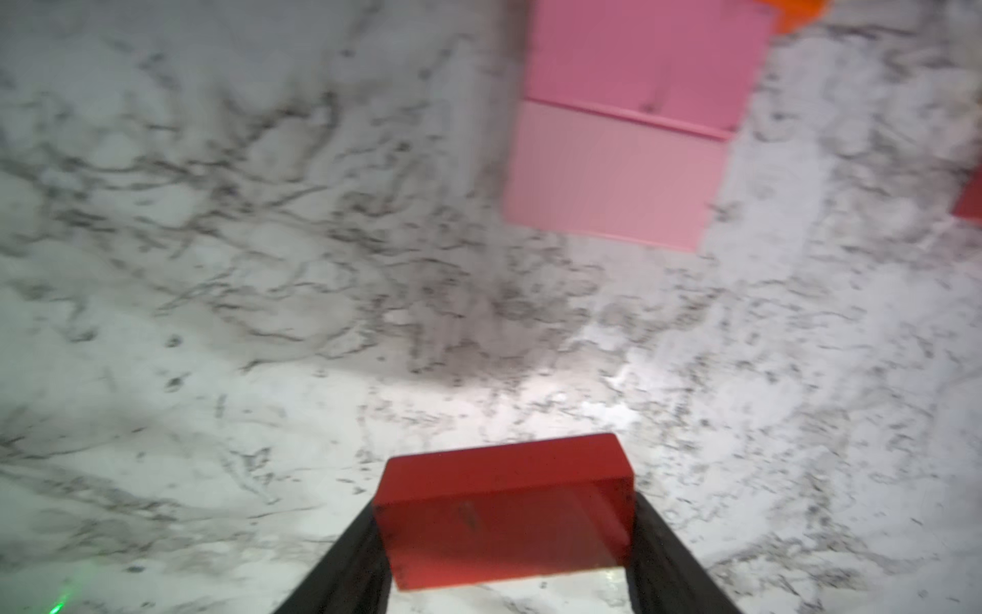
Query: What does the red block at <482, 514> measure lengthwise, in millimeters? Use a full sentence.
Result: In real life, the red block at <482, 514> is about 57mm long.
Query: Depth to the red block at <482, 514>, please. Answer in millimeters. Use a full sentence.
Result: The red block at <482, 514> has a depth from the camera of 77mm.
